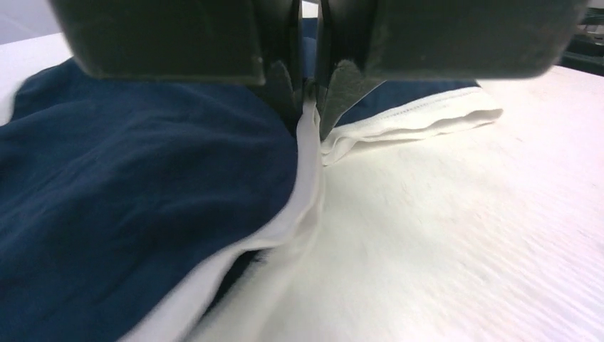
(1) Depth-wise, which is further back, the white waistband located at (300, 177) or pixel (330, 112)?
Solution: the white waistband located at (300, 177)
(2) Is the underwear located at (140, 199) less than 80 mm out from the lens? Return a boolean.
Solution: false
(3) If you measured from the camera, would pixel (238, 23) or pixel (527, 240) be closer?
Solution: pixel (238, 23)
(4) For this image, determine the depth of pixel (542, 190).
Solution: 126 mm
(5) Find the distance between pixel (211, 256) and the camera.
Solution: 101 mm
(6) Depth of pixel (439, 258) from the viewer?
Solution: 102 mm
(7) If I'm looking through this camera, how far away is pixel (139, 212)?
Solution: 115 mm
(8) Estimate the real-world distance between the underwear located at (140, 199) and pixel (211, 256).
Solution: 41 mm
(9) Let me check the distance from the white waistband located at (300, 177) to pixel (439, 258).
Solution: 59 mm
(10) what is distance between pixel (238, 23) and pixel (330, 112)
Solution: 75 mm
